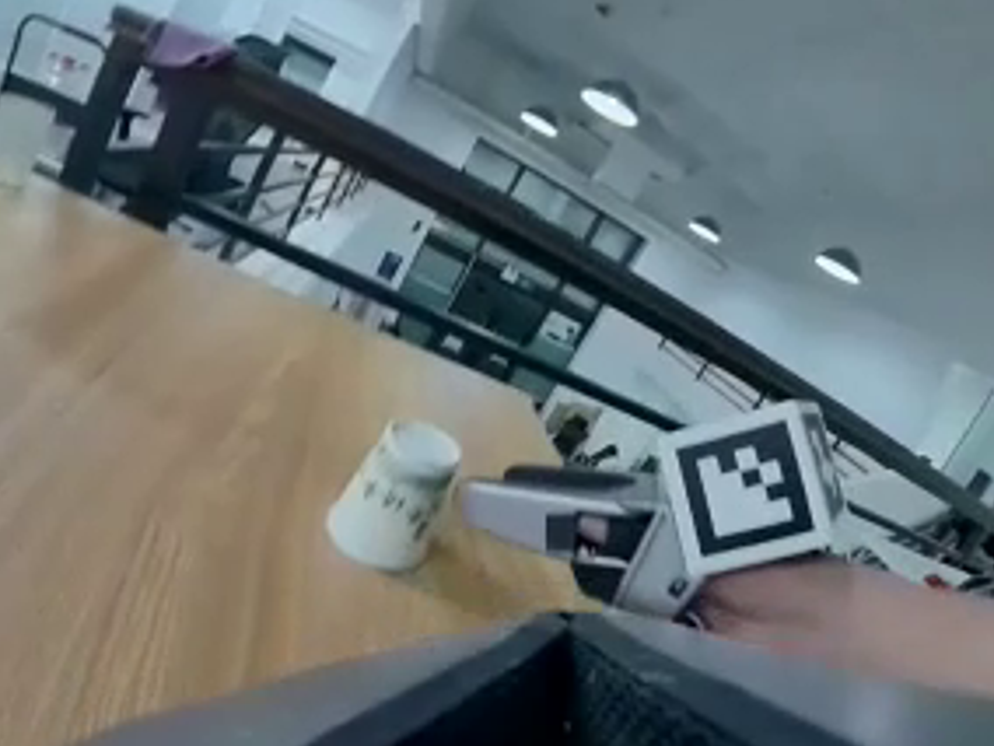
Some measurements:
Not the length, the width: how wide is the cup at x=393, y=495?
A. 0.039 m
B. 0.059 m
B
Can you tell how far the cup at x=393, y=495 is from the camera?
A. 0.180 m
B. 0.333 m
B
